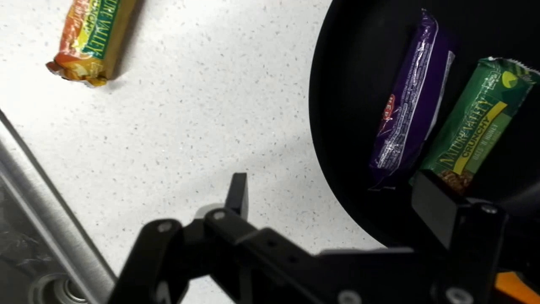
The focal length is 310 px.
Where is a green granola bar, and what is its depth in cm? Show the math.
Position in the image: (475, 122)
Edges: (455, 105), (501, 134)
Span in the image = √((501 - 455)² + (134 - 105)²) = 54 px
Physical span ≈ 4.3 cm
Depth = focal length · physical span / span in the image = 310 · 4.3 / 54 = 24.7 cm
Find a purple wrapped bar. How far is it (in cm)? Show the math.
Position in the image: (411, 105)
Edges: (382, 186), (439, 35)
Span in the image = √((439 - 382)² + (186 - 35)²) = 161 px
Physical span ≈ 12.7 cm
Depth = focal length · physical span / span in the image = 310 · 12.7 / 161 = 24.5 cm
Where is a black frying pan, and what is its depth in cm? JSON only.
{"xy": [345, 126], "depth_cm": 27.1}
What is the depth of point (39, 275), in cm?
48.7
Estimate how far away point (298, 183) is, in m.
0.295
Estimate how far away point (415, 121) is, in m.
0.240
